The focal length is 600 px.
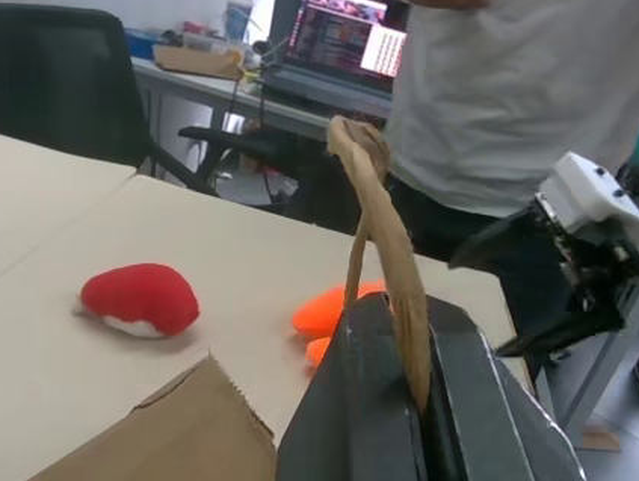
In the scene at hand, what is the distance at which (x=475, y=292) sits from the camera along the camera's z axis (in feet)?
2.371

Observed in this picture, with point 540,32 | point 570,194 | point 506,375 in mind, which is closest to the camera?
point 506,375

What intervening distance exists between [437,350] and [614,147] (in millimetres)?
861

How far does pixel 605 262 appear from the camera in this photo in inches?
14.67

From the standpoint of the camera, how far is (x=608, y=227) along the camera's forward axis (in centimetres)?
36.0

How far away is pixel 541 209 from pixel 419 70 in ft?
1.689

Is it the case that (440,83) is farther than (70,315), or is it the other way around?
(440,83)

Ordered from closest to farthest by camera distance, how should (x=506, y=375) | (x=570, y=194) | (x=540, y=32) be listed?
(x=506, y=375)
(x=570, y=194)
(x=540, y=32)

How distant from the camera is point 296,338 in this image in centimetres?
50.4

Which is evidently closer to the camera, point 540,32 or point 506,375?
point 506,375

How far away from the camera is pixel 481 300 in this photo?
709 millimetres

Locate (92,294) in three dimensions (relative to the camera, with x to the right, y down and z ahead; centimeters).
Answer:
(-16.8, 4.0, 44.0)

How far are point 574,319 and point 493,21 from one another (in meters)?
0.501

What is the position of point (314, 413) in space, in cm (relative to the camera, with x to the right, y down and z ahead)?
(-0.1, 1.9, 6.5)

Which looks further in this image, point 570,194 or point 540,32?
point 540,32

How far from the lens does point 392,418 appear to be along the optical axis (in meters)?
0.060

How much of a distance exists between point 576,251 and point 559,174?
0.167 feet

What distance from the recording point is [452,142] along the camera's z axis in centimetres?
85.2

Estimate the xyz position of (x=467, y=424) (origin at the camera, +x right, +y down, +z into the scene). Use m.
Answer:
(0.015, 0.019, 0.060)

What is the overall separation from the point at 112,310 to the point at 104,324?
3.5cm

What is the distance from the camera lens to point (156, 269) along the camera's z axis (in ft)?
1.478

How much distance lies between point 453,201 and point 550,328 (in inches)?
19.36

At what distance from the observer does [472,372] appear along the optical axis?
6.7 cm
